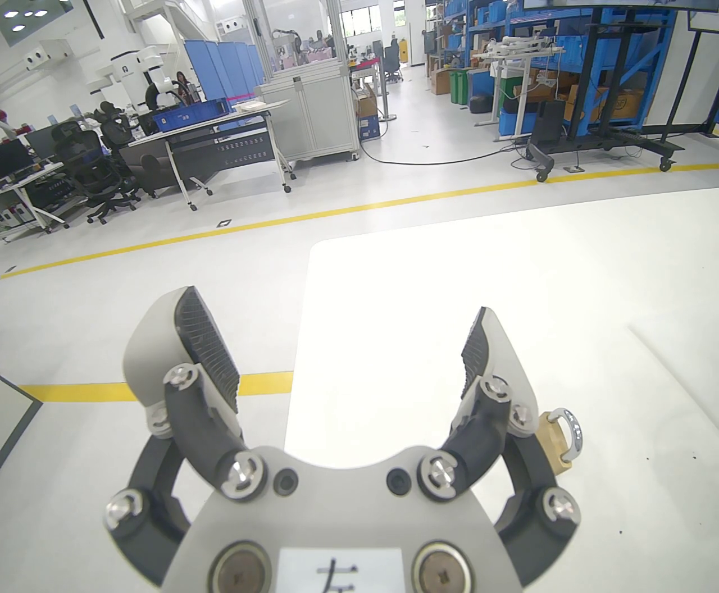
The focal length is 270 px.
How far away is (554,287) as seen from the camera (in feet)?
1.173

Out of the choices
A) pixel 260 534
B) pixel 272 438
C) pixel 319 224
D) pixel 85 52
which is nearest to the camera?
pixel 260 534

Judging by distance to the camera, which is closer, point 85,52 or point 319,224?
point 319,224

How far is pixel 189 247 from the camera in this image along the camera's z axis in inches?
87.12

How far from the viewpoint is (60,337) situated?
1.676 meters

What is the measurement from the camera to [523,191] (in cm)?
192.4

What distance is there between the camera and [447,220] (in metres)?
1.825

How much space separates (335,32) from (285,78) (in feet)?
1.975

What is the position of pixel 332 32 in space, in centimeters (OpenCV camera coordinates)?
(-16.4, -244.4, 234.3)

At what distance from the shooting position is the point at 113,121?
9.862ft

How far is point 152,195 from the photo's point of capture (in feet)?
11.085

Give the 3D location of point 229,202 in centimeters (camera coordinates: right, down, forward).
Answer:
(-125.3, -99.2, 276.0)

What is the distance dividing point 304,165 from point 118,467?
313.0 centimetres

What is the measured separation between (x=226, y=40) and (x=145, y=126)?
4.591 metres

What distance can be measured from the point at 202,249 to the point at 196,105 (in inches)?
52.44

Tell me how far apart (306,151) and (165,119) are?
1358 millimetres

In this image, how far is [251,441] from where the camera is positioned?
3.268 ft

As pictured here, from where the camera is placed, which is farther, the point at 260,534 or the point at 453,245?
the point at 453,245

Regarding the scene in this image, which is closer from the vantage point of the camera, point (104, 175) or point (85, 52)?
point (104, 175)

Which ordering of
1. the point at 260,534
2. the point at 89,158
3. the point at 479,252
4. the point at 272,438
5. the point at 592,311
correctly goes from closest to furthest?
the point at 260,534 → the point at 592,311 → the point at 479,252 → the point at 272,438 → the point at 89,158

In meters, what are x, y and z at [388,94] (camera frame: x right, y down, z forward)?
(0.852, -4.448, 5.709)

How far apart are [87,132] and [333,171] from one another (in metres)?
3.065

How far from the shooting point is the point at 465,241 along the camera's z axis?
46.0 cm
